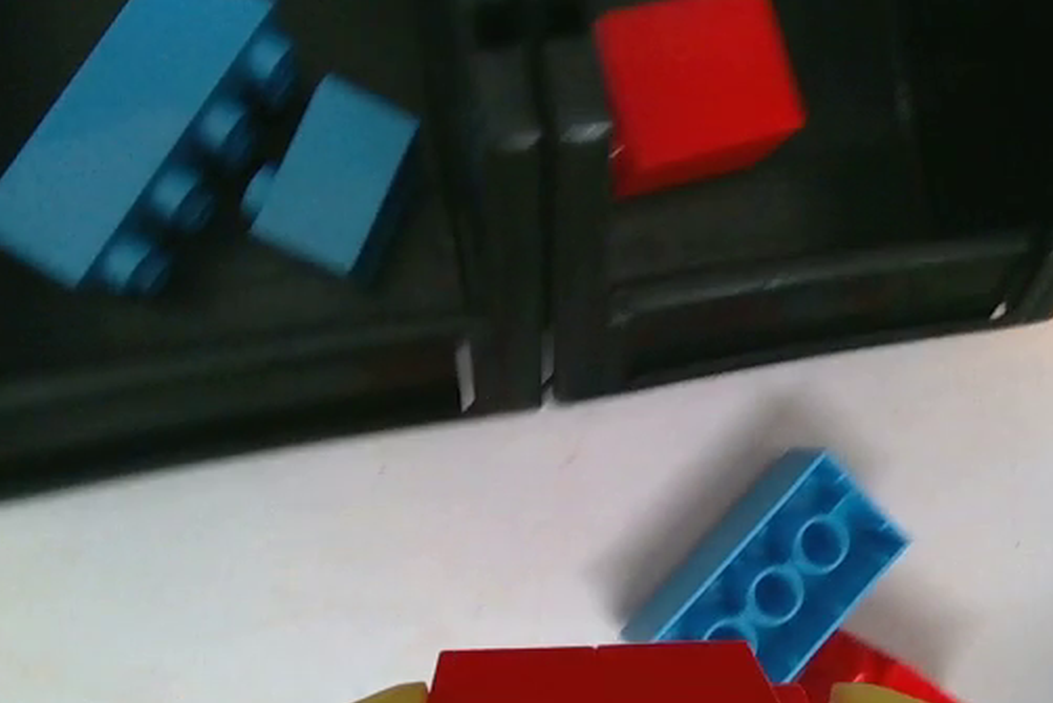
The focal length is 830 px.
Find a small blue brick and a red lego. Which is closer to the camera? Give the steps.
Small blue brick: at (804, 544), depth ≈ 19.3 cm
Red lego: at (701, 89), depth ≈ 16.9 cm
Depths: 16.9 < 19.3
Closer: red lego
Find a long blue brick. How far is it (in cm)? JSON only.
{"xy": [166, 93], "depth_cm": 14.8}
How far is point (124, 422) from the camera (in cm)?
14.5
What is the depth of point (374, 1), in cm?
18.5
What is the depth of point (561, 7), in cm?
11.7
